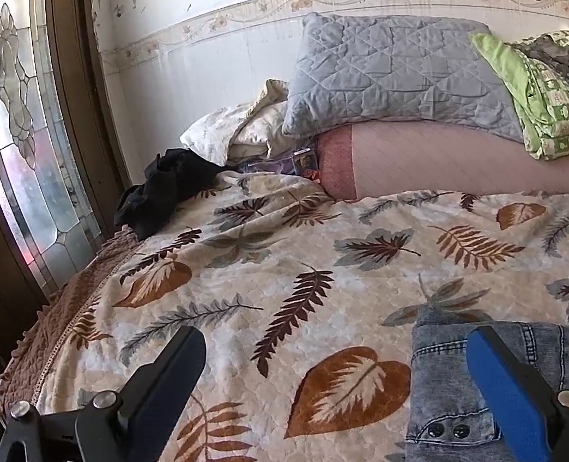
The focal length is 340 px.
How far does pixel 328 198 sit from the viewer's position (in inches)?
32.96

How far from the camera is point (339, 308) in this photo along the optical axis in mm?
474

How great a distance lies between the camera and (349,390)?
1.128 feet

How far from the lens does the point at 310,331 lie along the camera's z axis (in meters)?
0.445

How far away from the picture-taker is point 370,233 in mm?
640

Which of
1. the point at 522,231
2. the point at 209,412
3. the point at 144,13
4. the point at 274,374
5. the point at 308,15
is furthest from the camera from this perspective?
the point at 144,13

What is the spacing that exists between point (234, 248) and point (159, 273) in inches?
6.27

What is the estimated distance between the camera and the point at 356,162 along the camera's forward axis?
2.635ft

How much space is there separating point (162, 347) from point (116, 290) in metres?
0.215

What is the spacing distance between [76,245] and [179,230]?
0.600 m

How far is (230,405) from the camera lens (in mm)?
350

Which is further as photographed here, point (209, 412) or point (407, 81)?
point (407, 81)

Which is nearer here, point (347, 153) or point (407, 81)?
point (407, 81)

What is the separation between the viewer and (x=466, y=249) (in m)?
0.532

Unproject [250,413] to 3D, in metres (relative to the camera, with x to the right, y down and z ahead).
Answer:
(-0.044, 0.205, 0.338)

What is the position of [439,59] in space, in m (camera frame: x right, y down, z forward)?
(0.370, -0.435, 0.688)

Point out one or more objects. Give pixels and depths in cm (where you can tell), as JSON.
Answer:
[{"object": "grey quilted pillow", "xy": [390, 73], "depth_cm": 71.1}, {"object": "stained-glass door", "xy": [14, 90]}, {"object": "dark garment", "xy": [161, 188], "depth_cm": 84.6}]

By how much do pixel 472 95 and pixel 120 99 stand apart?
1283 mm
